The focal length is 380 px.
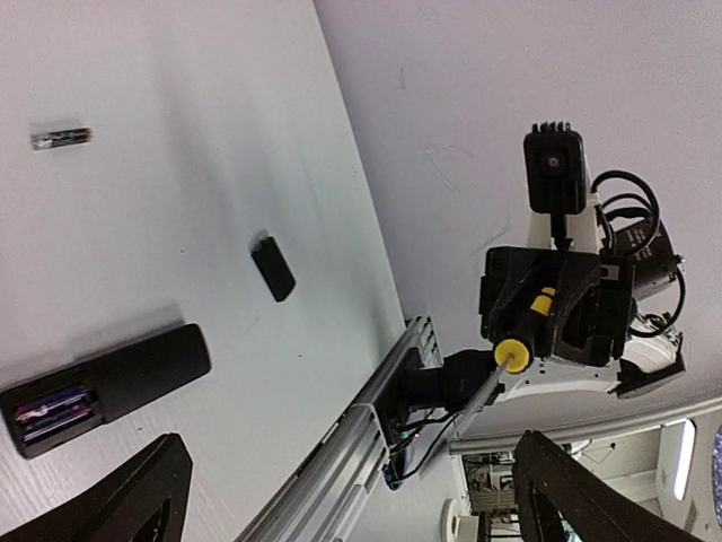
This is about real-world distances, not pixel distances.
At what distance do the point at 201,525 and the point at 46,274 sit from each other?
20.1 centimetres

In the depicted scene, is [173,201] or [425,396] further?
[425,396]

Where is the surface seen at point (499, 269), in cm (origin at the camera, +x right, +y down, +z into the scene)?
(9.5, 0.3, 23.3)

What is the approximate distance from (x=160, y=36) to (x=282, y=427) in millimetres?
381

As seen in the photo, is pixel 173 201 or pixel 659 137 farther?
pixel 659 137

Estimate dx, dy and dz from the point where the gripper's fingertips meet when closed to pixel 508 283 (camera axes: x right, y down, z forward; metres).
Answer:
(0.081, -0.043, 0.094)

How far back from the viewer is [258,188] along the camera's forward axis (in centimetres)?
38.3

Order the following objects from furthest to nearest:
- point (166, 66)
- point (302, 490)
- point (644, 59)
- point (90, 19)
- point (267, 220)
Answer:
point (644, 59), point (267, 220), point (302, 490), point (166, 66), point (90, 19)

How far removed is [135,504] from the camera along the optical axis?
0.213ft

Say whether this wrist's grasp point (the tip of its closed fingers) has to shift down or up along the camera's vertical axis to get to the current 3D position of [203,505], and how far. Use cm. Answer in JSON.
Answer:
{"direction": "down", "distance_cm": 12.3}

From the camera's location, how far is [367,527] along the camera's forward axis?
394mm

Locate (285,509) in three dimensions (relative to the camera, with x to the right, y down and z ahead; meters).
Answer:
(-0.058, 0.221, 0.296)

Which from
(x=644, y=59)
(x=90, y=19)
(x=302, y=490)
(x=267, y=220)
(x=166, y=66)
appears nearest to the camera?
(x=90, y=19)

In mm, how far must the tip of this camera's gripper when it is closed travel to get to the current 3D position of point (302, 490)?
285

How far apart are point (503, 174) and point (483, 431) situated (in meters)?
0.528

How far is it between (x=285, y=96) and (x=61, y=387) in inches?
16.90

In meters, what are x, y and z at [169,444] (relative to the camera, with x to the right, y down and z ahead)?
(-0.047, 0.047, 0.085)

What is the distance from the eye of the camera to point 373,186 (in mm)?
714

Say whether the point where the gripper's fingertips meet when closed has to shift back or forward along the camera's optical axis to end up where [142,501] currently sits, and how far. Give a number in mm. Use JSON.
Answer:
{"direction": "back", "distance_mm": 25}

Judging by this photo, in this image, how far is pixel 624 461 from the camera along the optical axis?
4.157m

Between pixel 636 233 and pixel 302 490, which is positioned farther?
pixel 302 490

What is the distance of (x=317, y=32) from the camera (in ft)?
2.029

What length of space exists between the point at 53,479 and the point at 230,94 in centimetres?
37.1

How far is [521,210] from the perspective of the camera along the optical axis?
623 millimetres

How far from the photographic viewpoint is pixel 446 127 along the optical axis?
0.641 meters

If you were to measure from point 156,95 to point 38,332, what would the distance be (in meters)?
0.209

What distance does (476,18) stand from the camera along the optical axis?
572mm
